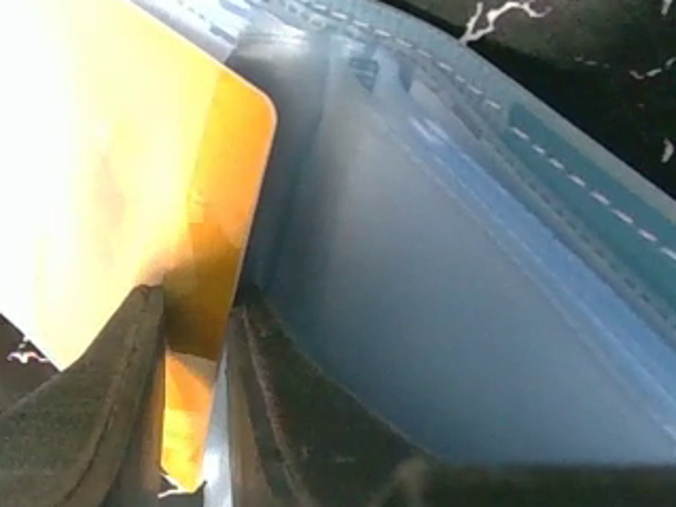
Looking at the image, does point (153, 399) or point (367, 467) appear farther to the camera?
point (153, 399)

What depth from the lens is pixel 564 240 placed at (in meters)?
0.115

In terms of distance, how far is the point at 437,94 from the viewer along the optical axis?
0.381 feet

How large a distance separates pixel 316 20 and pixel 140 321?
0.047 meters

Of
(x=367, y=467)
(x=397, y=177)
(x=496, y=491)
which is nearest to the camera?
(x=496, y=491)

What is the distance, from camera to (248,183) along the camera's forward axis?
0.419 ft

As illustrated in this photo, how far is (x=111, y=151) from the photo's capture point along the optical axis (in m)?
0.143

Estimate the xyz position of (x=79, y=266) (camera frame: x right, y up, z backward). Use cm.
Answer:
(-4.7, -0.2, -16.1)

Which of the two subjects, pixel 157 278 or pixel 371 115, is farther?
pixel 157 278

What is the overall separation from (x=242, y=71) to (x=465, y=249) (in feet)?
0.125

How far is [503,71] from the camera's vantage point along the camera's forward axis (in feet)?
0.371

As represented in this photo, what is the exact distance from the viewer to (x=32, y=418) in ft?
0.287

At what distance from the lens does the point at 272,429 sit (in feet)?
0.290

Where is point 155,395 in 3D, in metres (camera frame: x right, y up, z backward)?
(-0.024, -0.018, -0.117)

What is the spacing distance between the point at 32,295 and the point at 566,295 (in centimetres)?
10.6

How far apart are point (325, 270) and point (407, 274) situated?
1.4 centimetres

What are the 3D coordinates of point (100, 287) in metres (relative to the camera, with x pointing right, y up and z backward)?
(-0.042, -0.006, -0.159)

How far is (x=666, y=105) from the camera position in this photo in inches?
4.12

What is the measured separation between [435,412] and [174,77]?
0.060 m

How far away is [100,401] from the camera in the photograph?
93mm

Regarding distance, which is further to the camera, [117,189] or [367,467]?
[117,189]

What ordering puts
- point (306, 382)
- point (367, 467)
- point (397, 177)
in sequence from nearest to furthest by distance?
point (367, 467) < point (306, 382) < point (397, 177)

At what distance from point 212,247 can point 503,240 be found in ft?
0.140
